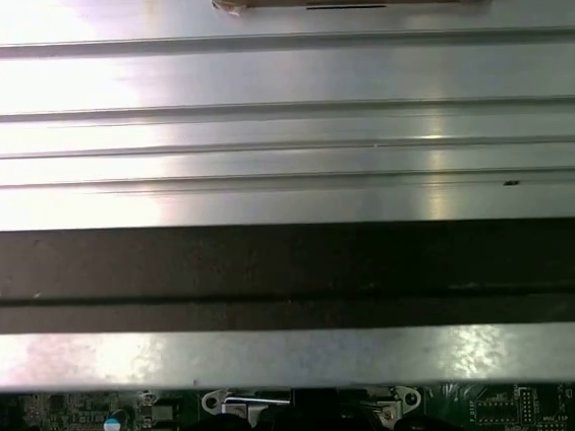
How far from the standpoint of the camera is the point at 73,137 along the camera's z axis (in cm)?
23.3

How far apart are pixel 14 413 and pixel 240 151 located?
0.173 m

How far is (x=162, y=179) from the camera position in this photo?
23.2 centimetres

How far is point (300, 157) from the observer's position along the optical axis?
0.758ft

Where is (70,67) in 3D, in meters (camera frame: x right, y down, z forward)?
(-0.125, -0.085, 0.233)

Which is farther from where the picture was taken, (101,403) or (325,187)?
(325,187)

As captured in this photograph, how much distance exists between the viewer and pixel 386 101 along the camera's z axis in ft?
0.751

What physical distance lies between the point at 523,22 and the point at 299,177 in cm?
15.4

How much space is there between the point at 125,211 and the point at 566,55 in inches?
10.46

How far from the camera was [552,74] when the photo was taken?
22.9 centimetres

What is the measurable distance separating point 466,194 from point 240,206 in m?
0.128

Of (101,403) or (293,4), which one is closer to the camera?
(101,403)

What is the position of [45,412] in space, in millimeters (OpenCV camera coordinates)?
(-116, 95, 189)

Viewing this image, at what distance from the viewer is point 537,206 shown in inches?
8.82

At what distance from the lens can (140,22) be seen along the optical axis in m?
0.232

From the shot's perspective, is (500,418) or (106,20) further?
(106,20)

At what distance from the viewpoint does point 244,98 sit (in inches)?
9.10

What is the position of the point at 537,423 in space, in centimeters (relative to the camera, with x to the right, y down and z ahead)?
(11.8, 9.8, 18.5)

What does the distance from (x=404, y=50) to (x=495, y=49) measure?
5.2 centimetres

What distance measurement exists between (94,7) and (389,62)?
17.2cm

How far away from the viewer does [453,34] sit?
0.752ft
